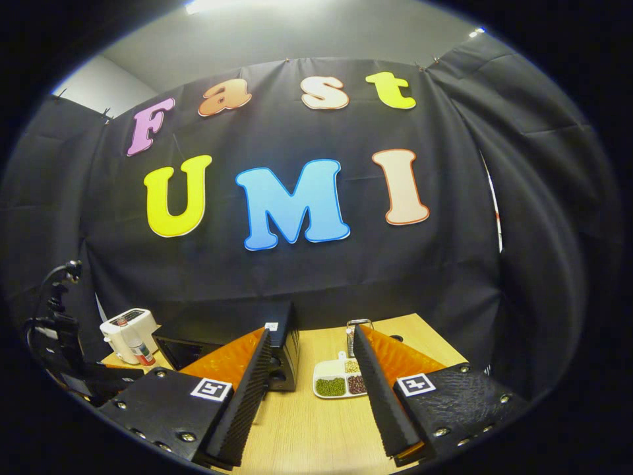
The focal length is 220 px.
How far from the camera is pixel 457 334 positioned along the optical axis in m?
0.647

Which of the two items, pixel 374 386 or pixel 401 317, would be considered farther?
pixel 401 317

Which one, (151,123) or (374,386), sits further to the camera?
(151,123)

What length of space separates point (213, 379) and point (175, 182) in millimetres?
772

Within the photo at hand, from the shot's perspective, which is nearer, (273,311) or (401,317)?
(273,311)

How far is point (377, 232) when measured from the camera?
25.96 inches

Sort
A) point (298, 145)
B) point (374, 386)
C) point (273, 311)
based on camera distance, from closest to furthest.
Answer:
point (374, 386), point (273, 311), point (298, 145)

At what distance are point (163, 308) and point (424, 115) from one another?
4.483ft

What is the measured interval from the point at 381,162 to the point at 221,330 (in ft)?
2.339

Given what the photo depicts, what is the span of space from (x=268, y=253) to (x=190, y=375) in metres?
0.602

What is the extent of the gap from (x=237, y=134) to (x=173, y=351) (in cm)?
76.5

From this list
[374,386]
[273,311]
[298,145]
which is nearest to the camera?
[374,386]

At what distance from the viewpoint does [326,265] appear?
66.3cm

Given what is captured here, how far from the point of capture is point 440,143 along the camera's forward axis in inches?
24.72

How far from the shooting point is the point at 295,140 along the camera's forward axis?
0.623 m

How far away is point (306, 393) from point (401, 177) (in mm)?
759

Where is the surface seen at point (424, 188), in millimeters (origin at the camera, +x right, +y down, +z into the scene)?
(379, -194, 651)

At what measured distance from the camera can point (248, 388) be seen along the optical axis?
0.216 ft

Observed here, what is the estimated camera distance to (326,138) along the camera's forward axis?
62.6cm

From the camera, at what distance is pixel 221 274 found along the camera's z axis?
65.3 centimetres

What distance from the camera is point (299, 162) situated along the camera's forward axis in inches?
24.79

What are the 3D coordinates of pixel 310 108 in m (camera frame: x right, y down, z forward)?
(-0.015, -0.514, 0.615)

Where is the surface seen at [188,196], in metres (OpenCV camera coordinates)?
(-0.439, -0.162, 0.621)
